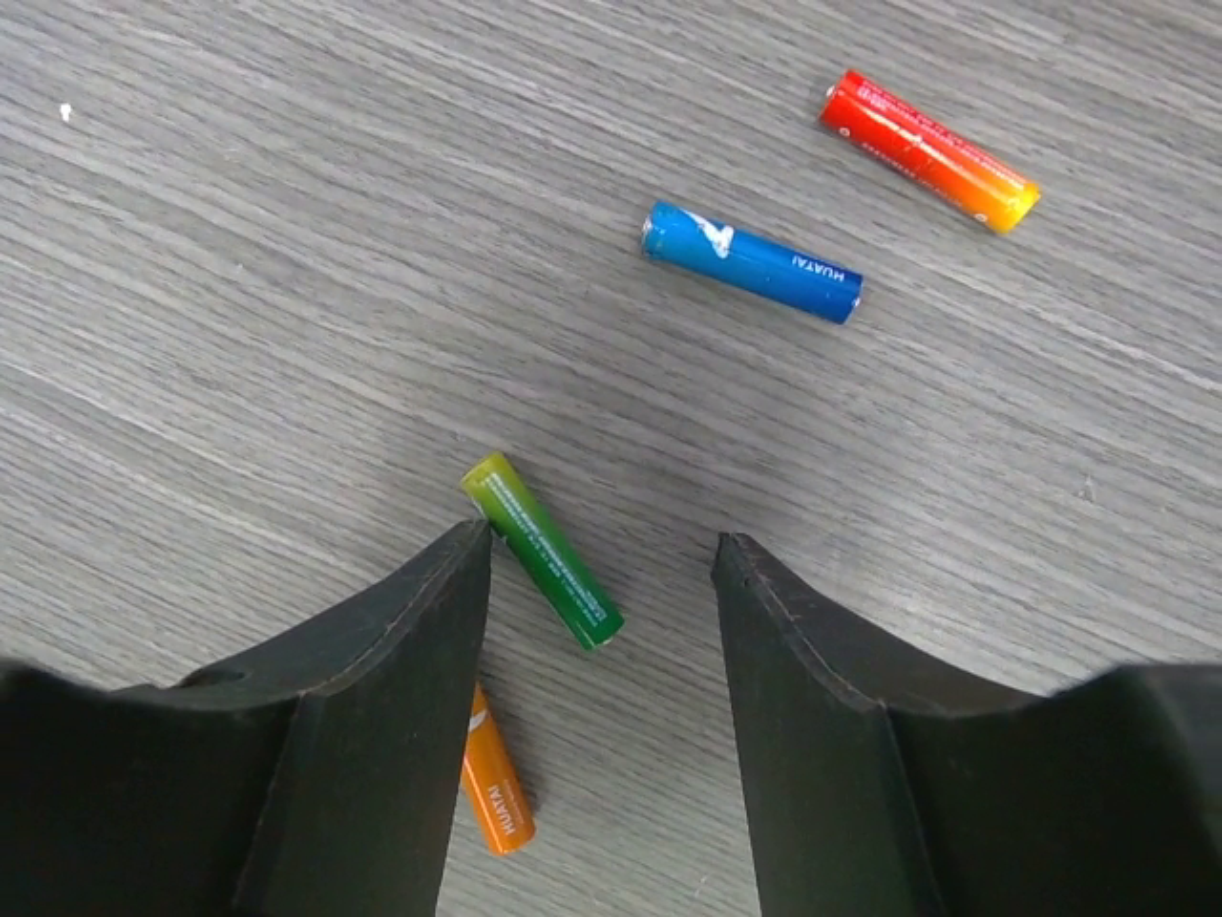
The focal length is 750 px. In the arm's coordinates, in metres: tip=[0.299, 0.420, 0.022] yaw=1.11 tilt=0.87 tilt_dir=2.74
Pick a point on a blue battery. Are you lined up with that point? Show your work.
Blue battery: pixel (722, 253)
Where the gripper would land if lowered vertically: (601, 546)
Error right in the picture ≈ 0.023 m
Error up in the picture ≈ 0.056 m
Picture right, in the arm's axes = (cos(yaw), sin(yaw)) = (cos(1.11), sin(1.11)) = (0.445, 0.896)
Picture up, in the arm's axes = (-sin(yaw), cos(yaw)) = (-0.896, 0.445)
Move = error right × picture right + error up × picture up = 0.023 × (0.445, 0.896) + 0.056 × (-0.896, 0.445) = (-0.040, 0.046) m
Target = tip + move = (0.299, 0.420) + (-0.040, 0.046) = (0.259, 0.466) m
Distance to move = √((-0.040)² + 0.046²) = 0.061 m
Lined up (within 0.02 m)? 0.061 ≥ 0.02, so no
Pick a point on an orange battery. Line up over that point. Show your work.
Orange battery: pixel (863, 113)
Where the gripper would land if lowered vertically: (601, 546)
Error right in the picture ≈ 0.049 m
Error up in the picture ≈ 0.083 m
Picture right, in the arm's axes = (cos(yaw), sin(yaw)) = (cos(1.11), sin(1.11)) = (0.445, 0.896)
Picture up, in the arm's axes = (-sin(yaw), cos(yaw)) = (-0.896, 0.445)
Move = error right × picture right + error up × picture up = 0.049 × (0.445, 0.896) + 0.083 × (-0.896, 0.445) = (-0.053, 0.081) m
Target = tip + move = (0.299, 0.420) + (-0.053, 0.081) = (0.246, 0.501) m
Distance to move = √((-0.053)² + 0.081²) = 0.097 m
Lined up to begin with (within 0.02 m)? 0.097 ≥ 0.02, so no
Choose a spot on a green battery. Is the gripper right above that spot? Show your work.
Green battery: pixel (493, 486)
Where the gripper would land if lowered vertically: (601, 546)
Error right in the picture ≈ -0.021 m
Error up in the picture ≈ 0.012 m
Picture right, in the arm's axes = (cos(yaw), sin(yaw)) = (cos(1.11), sin(1.11)) = (0.445, 0.896)
Picture up, in the arm's axes = (-sin(yaw), cos(yaw)) = (-0.896, 0.445)
Move = error right × picture right + error up × picture up = -0.021 × (0.445, 0.896) + 0.012 × (-0.896, 0.445) = (-0.020, -0.013) m
Target = tip + move = (0.299, 0.420) + (-0.020, -0.013) = (0.279, 0.407) m
Distance to move = √((-0.020)² + (-0.013)²) = 0.024 m
Lined up (within 0.02 m)? 0.024 ≥ 0.02, so no
